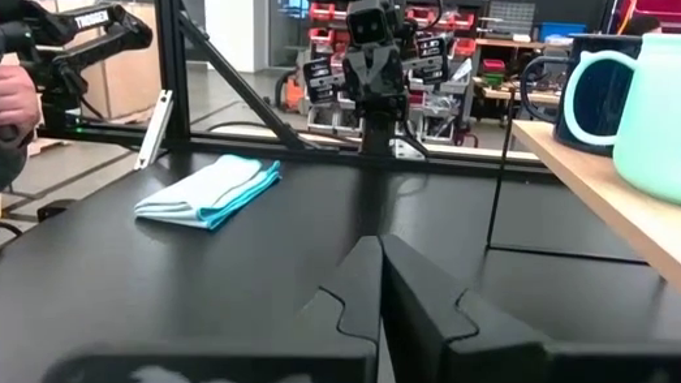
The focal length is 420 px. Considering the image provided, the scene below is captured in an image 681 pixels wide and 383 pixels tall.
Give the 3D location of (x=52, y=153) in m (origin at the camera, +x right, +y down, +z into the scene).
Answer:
(-2.176, -0.292, 3.141)

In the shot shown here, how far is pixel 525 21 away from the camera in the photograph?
366.4 centimetres

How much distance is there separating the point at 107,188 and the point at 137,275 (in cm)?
23.8

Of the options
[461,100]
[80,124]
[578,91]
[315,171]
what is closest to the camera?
[578,91]

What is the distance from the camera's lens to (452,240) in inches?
19.82

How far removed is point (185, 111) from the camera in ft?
2.462

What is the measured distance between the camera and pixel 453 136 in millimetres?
2317

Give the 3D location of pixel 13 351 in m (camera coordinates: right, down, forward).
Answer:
(-0.238, 0.116, 0.306)

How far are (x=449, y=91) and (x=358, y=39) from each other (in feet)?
5.895

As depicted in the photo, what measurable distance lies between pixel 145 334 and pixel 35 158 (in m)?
3.419

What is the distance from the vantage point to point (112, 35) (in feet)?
2.574

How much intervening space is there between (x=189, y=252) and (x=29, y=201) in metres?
2.516

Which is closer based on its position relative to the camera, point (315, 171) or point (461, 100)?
point (315, 171)

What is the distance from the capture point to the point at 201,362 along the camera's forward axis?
3.5 centimetres

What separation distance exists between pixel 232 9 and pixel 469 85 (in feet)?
10.227

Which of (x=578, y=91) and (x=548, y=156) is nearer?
(x=578, y=91)

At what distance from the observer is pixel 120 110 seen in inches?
126.49

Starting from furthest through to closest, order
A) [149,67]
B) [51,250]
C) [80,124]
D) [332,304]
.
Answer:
1. [149,67]
2. [80,124]
3. [51,250]
4. [332,304]

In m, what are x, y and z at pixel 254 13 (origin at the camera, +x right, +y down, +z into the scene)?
(-0.927, -1.921, 4.485)

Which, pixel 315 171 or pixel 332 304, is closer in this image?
pixel 332 304

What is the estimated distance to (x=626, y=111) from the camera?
0.258m

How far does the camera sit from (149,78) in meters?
3.378

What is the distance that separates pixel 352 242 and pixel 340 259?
3.9 centimetres
